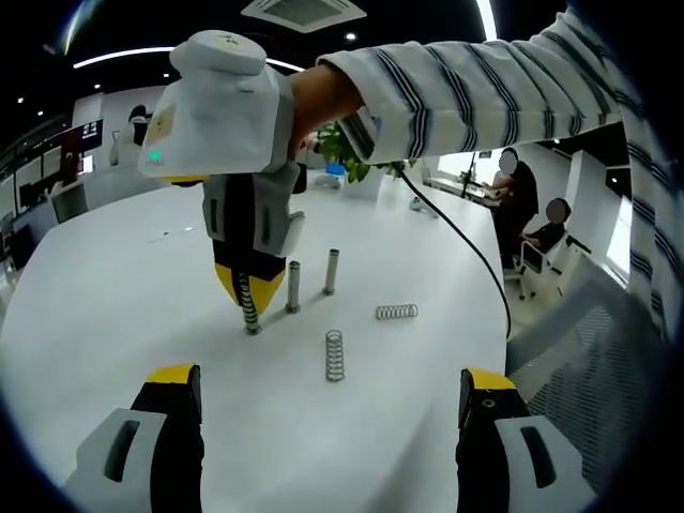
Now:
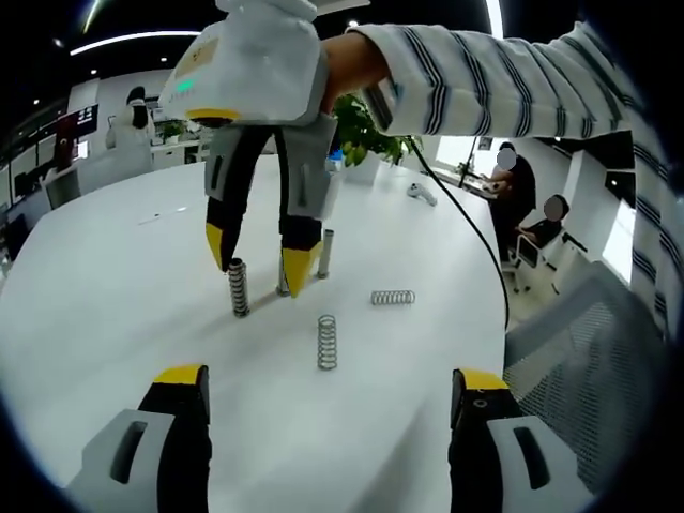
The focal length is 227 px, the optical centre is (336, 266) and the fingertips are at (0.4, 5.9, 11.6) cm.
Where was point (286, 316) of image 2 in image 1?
[294, 332]
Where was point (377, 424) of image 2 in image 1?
[385, 430]
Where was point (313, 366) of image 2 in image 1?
[321, 378]
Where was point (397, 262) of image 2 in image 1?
[401, 277]
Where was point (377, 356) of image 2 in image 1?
[382, 367]
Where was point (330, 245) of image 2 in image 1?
[336, 265]
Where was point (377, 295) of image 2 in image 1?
[381, 309]
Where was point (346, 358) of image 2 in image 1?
[353, 370]
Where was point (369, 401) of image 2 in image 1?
[376, 409]
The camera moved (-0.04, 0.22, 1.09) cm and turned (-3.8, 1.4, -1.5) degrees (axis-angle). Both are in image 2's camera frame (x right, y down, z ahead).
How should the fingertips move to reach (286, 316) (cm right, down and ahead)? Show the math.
In image 1: (294, 332)
Lens distortion: small
With the camera's turn undone = (294, 332) rotated by (3.8, -1.4, 1.5) degrees = (287, 315)
Shift in x = 287 - 286 = 1 px, too small to triangulate
Estimated depth ≈ 20.9 cm
Right of the camera ≈ -4.8 cm
Down from the camera ≈ 4.7 cm
Offset = (right, down, depth) - fingertips = (-4.8, 4.7, 20.9) - (0.4, 5.9, 11.6) = (-5.2, -1.2, 9.3) cm
Between the fingers? no
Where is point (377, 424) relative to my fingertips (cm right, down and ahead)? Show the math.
In image 1: (385, 430)
Lens distortion: too large to triangulate
Estimated depth ≈ 13.2 cm
Right of the camera ≈ 2.9 cm
Down from the camera ≈ 11.3 cm
Offset = (right, down, depth) - fingertips = (2.9, 11.3, 13.2) - (0.4, 5.9, 11.6) = (2.5, 5.4, 1.6) cm
Between the fingers? no
